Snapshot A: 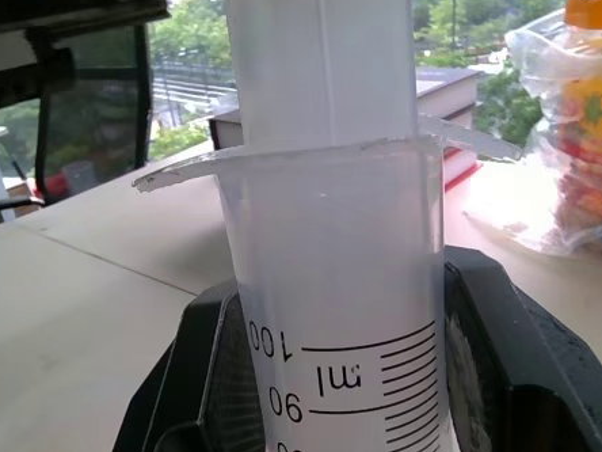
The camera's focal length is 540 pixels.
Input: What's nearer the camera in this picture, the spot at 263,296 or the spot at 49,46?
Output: the spot at 263,296
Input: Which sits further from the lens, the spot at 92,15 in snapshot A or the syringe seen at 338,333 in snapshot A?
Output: the spot at 92,15 in snapshot A
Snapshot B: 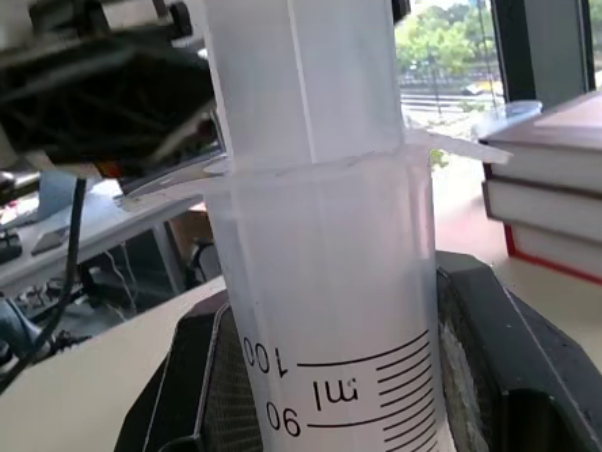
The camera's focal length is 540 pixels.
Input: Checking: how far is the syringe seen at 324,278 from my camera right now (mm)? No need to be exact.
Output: about 74 mm
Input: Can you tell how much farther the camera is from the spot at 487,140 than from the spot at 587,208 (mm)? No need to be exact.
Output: about 69 mm
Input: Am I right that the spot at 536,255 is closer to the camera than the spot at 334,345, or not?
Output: no
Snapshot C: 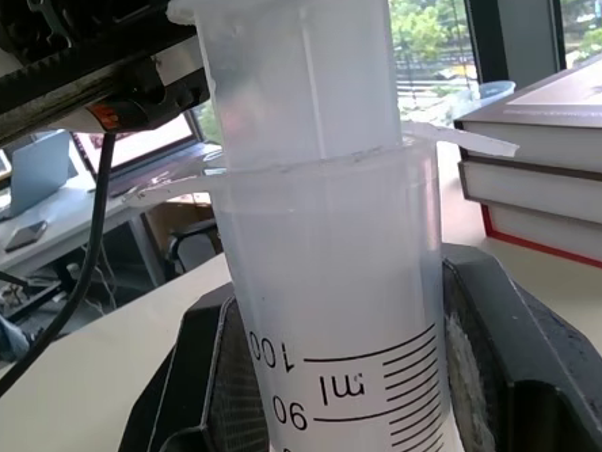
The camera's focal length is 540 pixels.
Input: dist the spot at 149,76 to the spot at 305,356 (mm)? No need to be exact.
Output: about 67 mm
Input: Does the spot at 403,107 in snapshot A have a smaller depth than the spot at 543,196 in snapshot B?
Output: yes
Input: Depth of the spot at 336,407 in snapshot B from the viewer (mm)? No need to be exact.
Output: about 78 mm
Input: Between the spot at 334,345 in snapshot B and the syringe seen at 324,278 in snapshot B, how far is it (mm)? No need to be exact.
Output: about 10 mm
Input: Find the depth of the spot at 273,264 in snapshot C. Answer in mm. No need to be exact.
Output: about 75 mm
